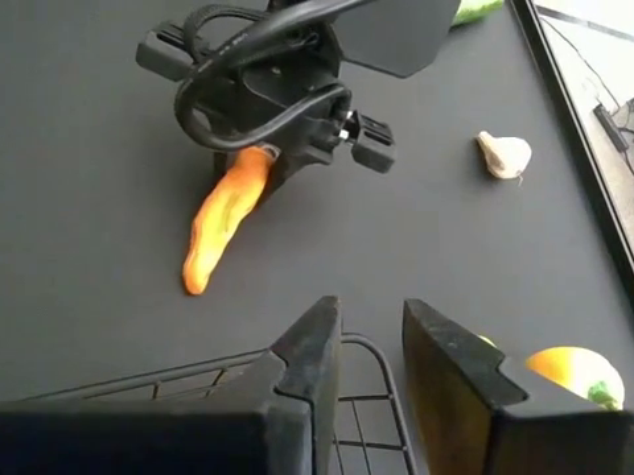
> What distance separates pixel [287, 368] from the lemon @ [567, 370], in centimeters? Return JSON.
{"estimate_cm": 36.8}
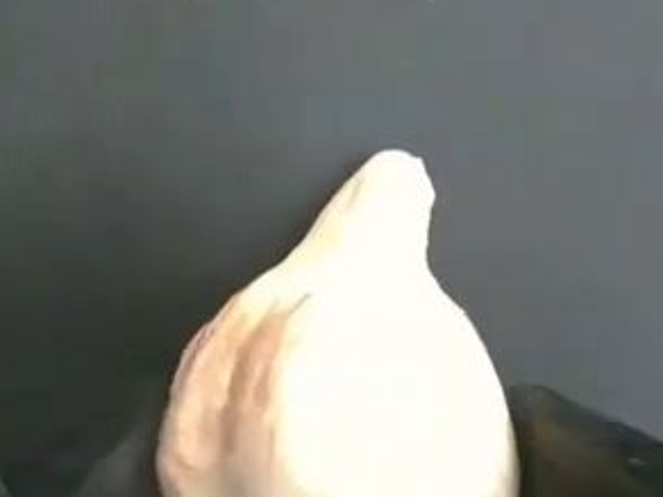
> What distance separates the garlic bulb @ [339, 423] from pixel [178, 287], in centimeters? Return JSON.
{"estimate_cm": 4.2}
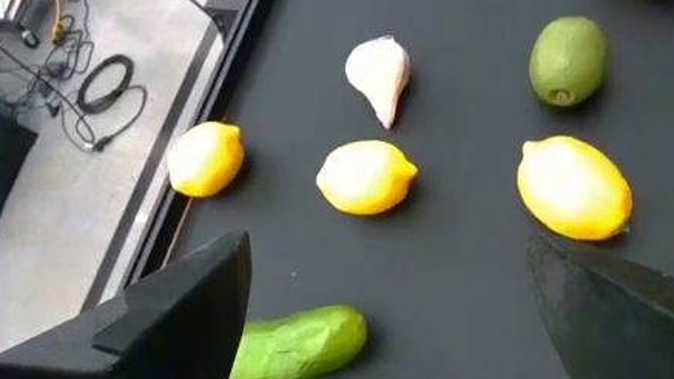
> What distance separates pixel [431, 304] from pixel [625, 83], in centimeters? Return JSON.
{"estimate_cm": 19.4}
